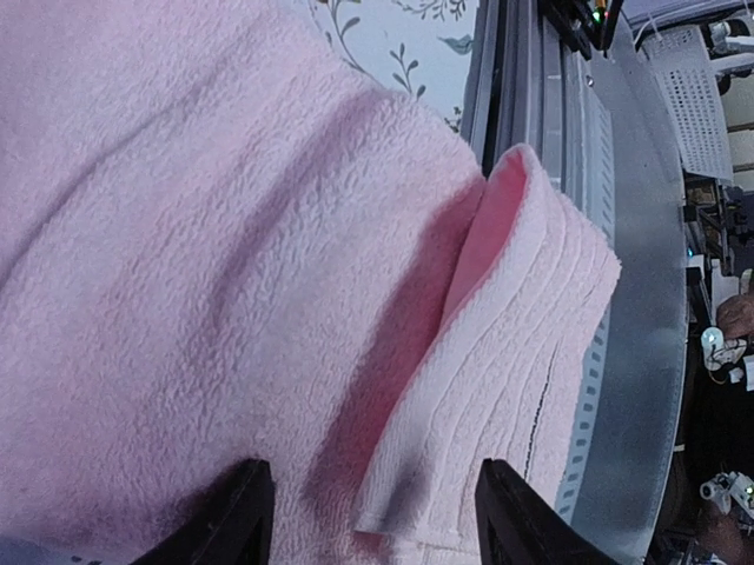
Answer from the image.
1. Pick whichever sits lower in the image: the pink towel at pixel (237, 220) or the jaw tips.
The jaw tips
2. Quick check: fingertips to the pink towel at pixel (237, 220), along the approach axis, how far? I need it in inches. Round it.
1 in
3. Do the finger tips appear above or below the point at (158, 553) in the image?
Above
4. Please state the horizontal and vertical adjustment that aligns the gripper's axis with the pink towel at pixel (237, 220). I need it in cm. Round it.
Left: 3 cm, then up: 6 cm
